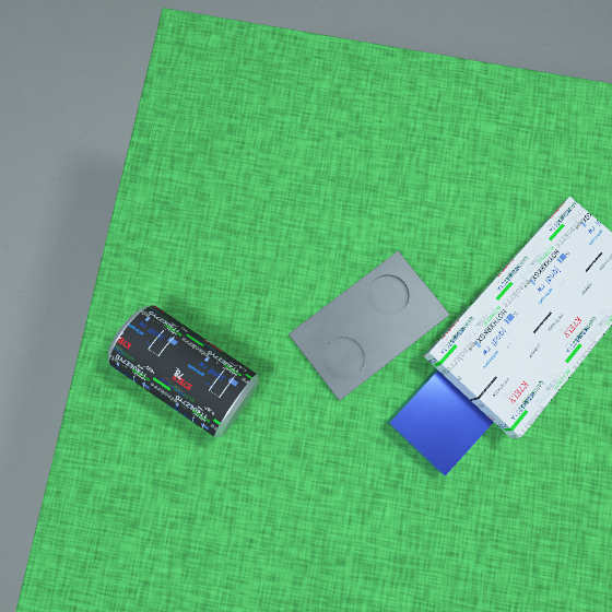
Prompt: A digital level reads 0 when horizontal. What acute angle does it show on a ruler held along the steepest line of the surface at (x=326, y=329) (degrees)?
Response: 0 degrees

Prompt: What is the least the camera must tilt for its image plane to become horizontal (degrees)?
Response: 9 degrees

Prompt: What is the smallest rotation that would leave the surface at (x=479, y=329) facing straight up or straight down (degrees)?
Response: 8 degrees

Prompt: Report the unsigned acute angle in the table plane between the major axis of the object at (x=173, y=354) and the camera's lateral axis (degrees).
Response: 33 degrees

